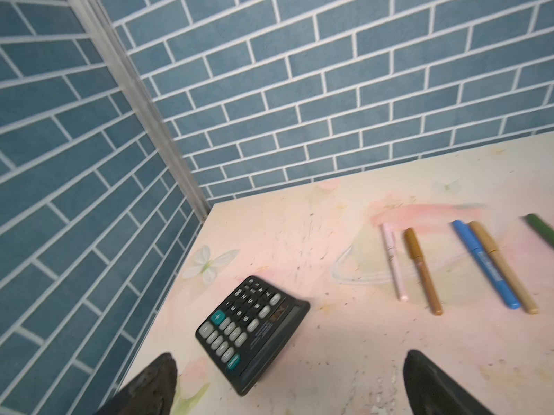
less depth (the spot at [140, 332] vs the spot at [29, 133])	the spot at [29, 133]
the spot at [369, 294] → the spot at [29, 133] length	20.7 inches
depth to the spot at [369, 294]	12.0 inches
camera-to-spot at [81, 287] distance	14.7 inches
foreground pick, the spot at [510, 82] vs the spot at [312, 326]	the spot at [312, 326]
